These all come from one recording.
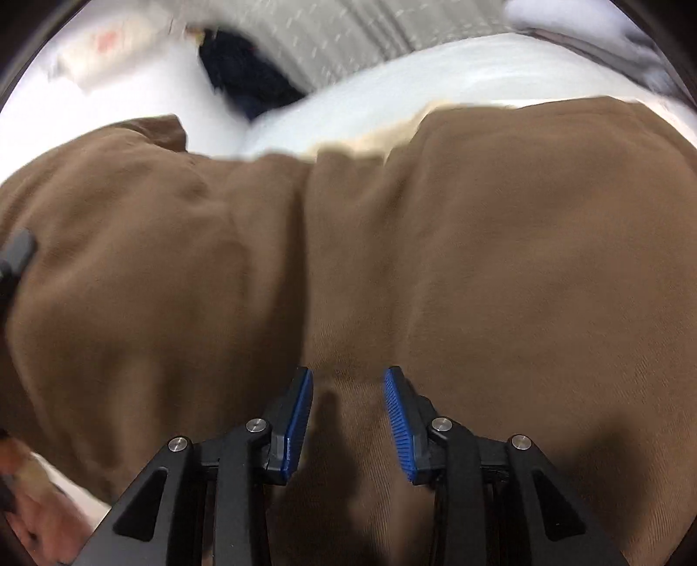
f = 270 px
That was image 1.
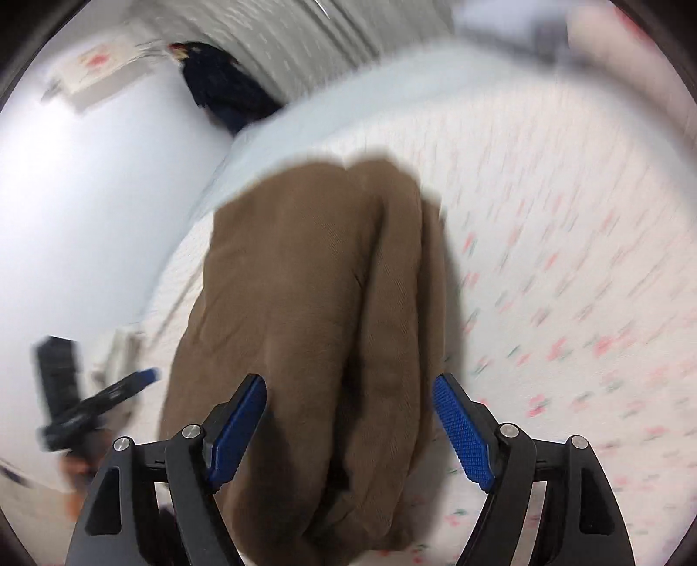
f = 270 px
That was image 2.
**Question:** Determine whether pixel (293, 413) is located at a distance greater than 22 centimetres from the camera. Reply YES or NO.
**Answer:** NO

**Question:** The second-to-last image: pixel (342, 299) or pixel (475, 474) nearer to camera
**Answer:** Pixel (475, 474)

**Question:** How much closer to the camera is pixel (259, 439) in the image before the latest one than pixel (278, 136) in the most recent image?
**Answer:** 71.7 centimetres

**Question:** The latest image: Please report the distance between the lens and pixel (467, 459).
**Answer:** ~6.7 centimetres

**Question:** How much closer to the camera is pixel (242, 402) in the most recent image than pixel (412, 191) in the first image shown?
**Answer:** 6.2 centimetres

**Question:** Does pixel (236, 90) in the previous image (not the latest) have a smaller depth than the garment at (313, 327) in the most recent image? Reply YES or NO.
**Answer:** NO

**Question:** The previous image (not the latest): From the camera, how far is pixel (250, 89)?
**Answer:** ~138.5 centimetres

